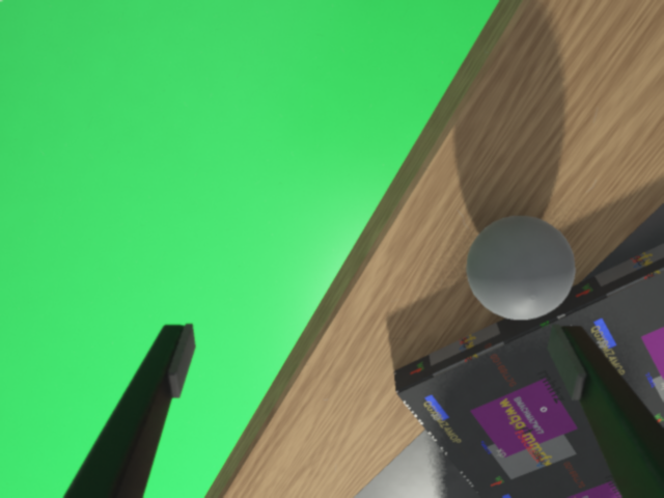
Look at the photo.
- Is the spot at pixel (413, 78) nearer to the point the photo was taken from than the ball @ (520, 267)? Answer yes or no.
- no
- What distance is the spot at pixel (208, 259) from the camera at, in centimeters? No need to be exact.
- About 103cm from the camera.
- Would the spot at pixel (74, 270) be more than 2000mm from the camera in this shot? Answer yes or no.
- no
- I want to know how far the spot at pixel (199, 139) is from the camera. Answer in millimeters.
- That's 927mm.
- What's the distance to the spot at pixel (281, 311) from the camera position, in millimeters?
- About 1086mm.
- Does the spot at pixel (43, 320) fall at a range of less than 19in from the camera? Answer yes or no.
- no
